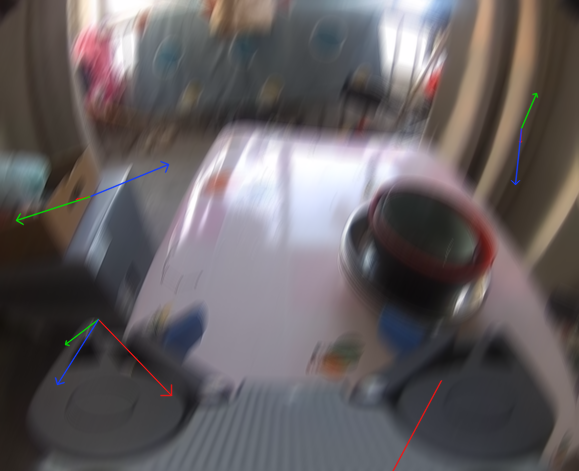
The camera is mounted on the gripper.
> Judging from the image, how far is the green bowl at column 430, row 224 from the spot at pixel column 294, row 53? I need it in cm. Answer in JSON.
{"result_cm": 169.4}
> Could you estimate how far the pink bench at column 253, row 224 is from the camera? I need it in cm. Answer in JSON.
{"result_cm": 41.4}
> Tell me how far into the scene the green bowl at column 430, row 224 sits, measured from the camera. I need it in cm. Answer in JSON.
{"result_cm": 31.3}
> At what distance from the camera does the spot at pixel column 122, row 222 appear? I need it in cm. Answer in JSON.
{"result_cm": 63.7}
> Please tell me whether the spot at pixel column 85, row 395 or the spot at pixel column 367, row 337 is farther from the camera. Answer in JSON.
{"result": "spot at pixel column 367, row 337"}
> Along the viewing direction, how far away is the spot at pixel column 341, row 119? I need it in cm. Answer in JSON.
{"result_cm": 182.6}
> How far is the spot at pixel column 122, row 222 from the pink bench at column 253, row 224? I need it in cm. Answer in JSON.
{"result_cm": 46.5}
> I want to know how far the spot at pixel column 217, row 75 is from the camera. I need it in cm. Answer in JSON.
{"result_cm": 158.3}
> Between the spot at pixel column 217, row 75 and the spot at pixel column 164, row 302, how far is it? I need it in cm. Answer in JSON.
{"result_cm": 183.3}
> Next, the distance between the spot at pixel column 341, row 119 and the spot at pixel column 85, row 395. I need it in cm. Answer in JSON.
{"result_cm": 207.1}
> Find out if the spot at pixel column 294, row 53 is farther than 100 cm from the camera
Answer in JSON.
{"result": true}
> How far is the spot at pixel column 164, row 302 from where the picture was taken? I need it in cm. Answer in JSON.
{"result_cm": 30.2}
